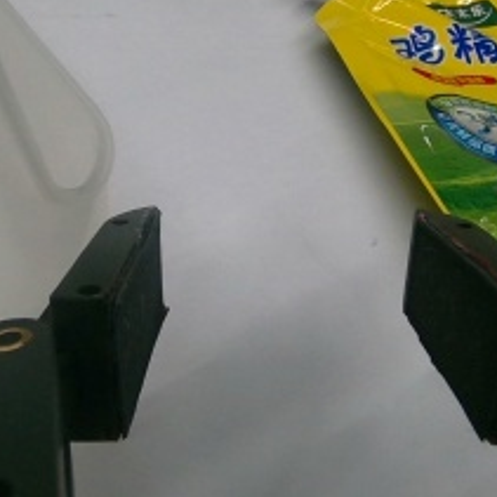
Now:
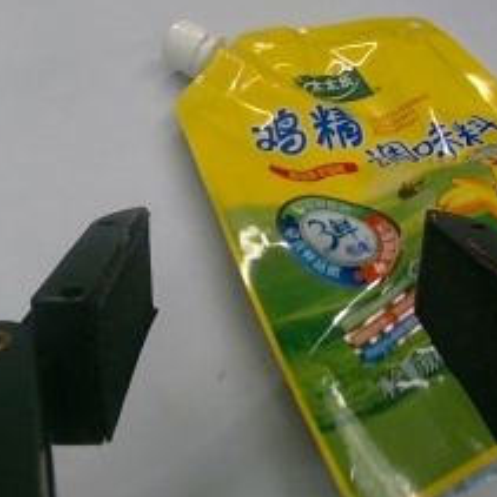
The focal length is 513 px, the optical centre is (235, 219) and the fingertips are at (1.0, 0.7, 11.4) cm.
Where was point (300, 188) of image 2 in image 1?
[444, 88]
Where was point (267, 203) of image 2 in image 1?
[415, 93]
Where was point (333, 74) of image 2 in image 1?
[464, 4]
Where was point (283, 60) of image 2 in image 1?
out of view
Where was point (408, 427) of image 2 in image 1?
out of view
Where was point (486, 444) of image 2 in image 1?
out of view
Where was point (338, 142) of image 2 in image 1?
[475, 57]
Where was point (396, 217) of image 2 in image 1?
out of view
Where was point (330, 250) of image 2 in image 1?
[484, 133]
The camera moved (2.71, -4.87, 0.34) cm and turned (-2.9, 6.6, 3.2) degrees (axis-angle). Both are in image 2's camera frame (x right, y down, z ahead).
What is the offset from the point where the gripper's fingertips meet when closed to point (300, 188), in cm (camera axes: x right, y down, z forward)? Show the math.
Same point in image 1: (444, 88)
Lens distortion: small
Without the rotation = (444, 88) rotated by (2.9, -6.6, -3.2) degrees = (372, 56)
Parallax in y = 56 − 188 = -132 px
Pixels from centre = 56 − 219 = -163 px
Depth = (focal length × move down − pixels from centre × move ahead) / parallax = (513 × (-4.87) − (-163) × 0.34) / (-132) = (-2498.31 − (-55.42)) / (-132) = -2442.89 / (-132) = 18.5 cm
Right of the camera = (x − centre x) × depth / focal length = (300 − 235) × 18.5 / 513 = 2.3 cm
Down from the camera = (y − centre y) × depth / focal length = (188 − 219) × 18.5 / 513 = -1.1 cm
From the fingertips = (right, down, depth) − fingertips = (2.3, -1.1, 18.5) − (1.0, 0.7, 11.4) = (1.3, -1.8, 7.1) cm
Is that point where the fingertips would close? no
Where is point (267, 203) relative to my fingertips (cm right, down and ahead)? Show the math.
Same point in image 1: (415, 93)
Lens distortion: small
Without the rotation = (415, 93) rotated by (2.9, -6.6, -3.2) degrees = (345, 62)
Parallax in y = 62 − 203 = -141 px
Pixels from centre = 62 − 219 = -157 px
Depth = (focal length × move down − pixels from centre × move ahead) / parallax = (513 × (-4.87) − (-157) × 0.34) / (-141) = (-2498.31 − (-53.38)) / (-141) = -2444.93 / (-141) = 17.3 cm
Right of the camera = (x − centre x) × depth / focal length = (267 − 235) × 17.3 / 513 = 1.1 cm
Down from the camera = (y − centre y) × depth / focal length = (203 − 219) × 17.3 / 513 = -0.5 cm
From the fingertips = (right, down, depth) − fingertips = (1.1, -0.5, 17.3) − (1.0, 0.7, 11.4) = (0.1, -1.2, 5.9) cm
Is that point where the fingertips would close? no
